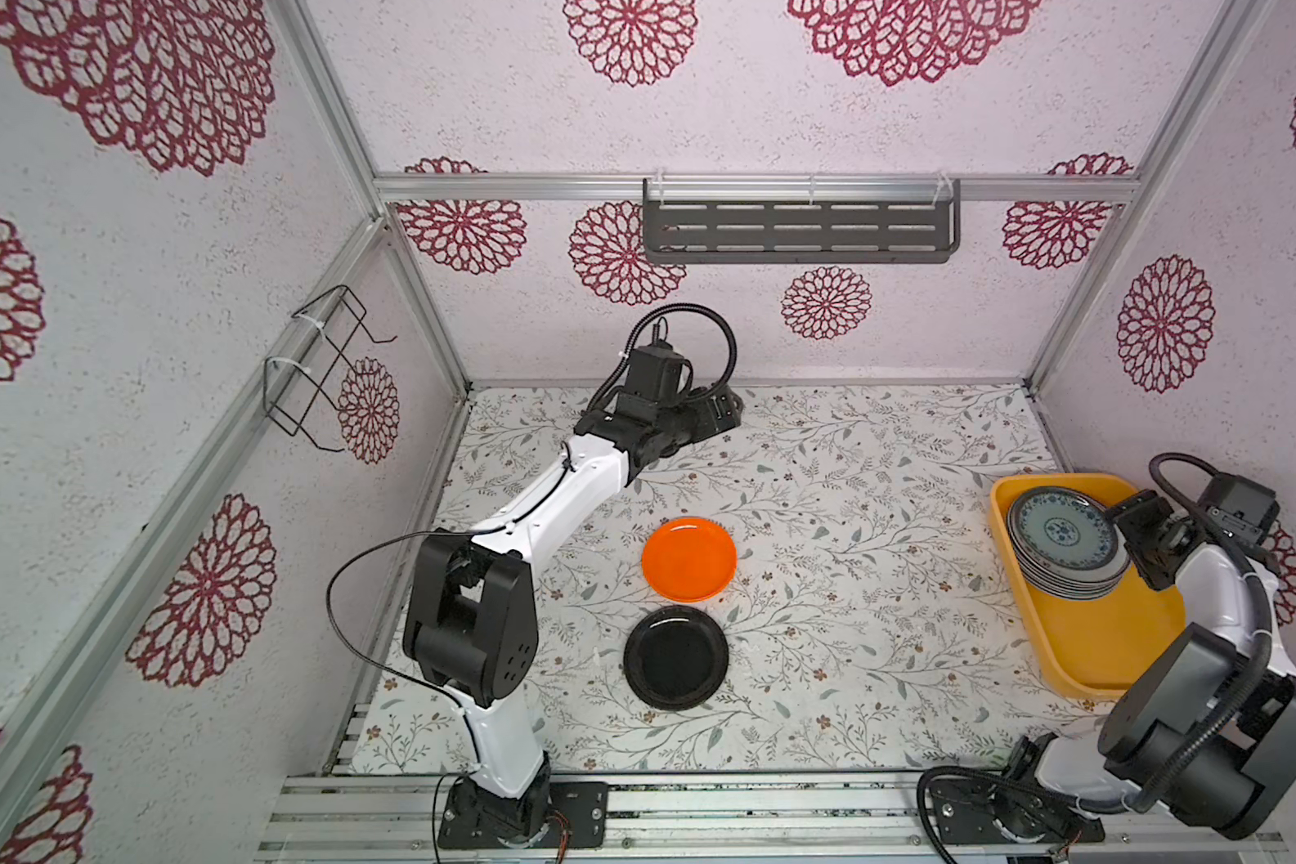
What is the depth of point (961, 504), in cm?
106.0
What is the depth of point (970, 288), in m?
1.134
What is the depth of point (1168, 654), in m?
0.464
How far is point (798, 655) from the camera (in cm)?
88.6
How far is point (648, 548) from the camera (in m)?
0.994
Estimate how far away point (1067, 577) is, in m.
0.913
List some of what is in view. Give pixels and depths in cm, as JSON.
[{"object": "orange plastic plate", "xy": [687, 559], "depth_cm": 99.9}, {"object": "black plate", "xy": [676, 657], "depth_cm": 86.9}]
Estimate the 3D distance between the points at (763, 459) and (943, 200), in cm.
52.3
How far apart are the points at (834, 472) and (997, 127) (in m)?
0.596
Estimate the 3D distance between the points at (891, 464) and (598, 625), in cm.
58.5
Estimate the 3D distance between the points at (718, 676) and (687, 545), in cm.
22.2
